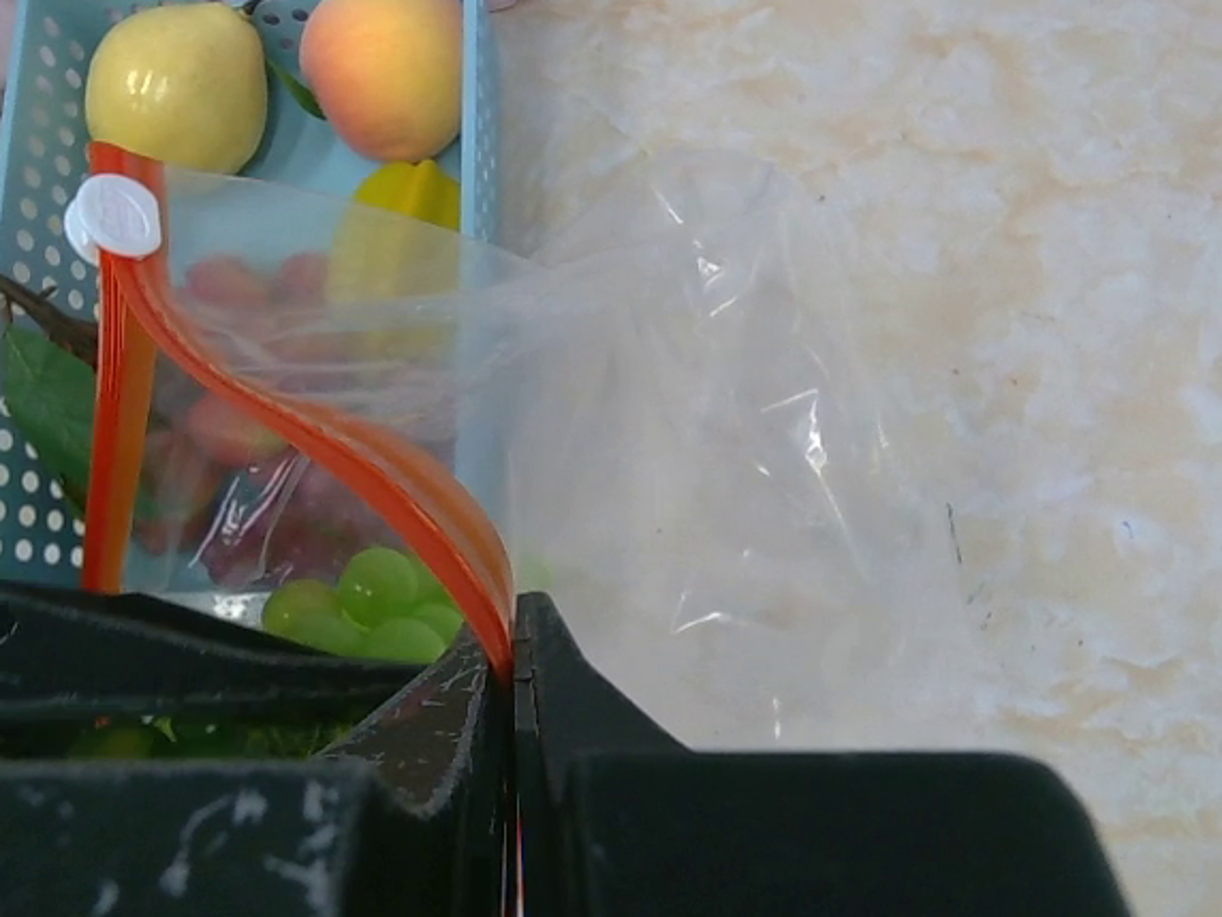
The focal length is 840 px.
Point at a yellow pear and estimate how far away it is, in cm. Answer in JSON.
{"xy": [176, 78], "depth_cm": 36.0}
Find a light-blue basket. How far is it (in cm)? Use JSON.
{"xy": [18, 533], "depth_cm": 34.9}
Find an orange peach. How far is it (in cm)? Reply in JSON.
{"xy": [383, 37], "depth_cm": 33.6}
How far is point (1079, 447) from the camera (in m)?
0.340
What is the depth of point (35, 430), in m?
0.310
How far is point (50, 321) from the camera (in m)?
0.318
